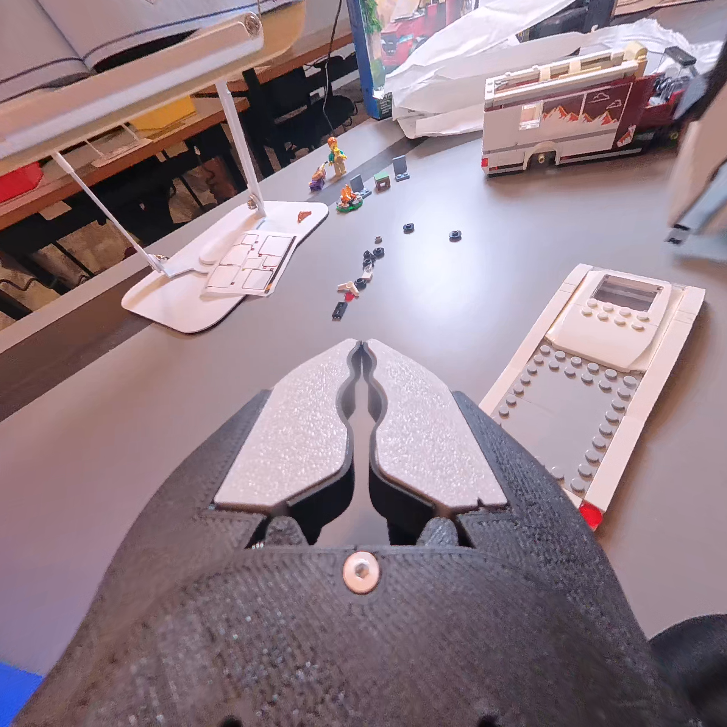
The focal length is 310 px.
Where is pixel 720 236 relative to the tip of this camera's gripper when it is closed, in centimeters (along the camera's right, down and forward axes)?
(23.7, -7.5, 5.8)

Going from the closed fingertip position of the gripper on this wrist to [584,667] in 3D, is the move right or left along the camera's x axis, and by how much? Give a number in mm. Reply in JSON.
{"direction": "right", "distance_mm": 30}

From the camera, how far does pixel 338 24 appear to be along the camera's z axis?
157.3 centimetres

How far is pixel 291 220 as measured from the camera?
36.7cm

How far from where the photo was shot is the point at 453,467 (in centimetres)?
7.2

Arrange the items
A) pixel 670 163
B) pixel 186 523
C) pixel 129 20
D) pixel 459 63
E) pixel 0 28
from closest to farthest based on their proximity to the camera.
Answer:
pixel 186 523 → pixel 0 28 → pixel 129 20 → pixel 670 163 → pixel 459 63

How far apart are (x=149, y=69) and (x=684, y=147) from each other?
34.2 centimetres

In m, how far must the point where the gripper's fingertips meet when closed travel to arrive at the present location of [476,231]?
0.196

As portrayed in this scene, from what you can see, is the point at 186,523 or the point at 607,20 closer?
the point at 186,523

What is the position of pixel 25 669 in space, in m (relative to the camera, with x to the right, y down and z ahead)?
(-0.161, 0.146, 0.145)

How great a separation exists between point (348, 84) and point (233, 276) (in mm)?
2837

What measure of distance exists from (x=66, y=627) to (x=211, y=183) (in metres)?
1.859

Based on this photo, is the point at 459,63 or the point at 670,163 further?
the point at 459,63

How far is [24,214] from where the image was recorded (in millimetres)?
1033

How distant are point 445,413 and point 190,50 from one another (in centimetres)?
30.1

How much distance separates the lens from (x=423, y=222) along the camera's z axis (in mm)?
302

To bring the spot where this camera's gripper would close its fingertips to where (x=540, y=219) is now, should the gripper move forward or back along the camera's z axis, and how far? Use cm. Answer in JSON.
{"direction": "forward", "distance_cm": 11.6}

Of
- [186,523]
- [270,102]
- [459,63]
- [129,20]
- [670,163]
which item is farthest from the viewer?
[270,102]

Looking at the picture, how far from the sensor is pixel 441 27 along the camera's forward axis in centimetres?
46.5

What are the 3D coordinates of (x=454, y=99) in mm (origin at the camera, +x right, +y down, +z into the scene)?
(123, -355, 410)

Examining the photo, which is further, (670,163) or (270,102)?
(270,102)

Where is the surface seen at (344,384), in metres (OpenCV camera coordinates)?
(-0.006, 0.007, 0.098)

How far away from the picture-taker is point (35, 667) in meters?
0.144

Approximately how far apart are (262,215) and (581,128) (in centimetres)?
34.0

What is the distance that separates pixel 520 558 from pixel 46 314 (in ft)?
1.773

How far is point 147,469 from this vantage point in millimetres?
200

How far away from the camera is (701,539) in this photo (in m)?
0.117
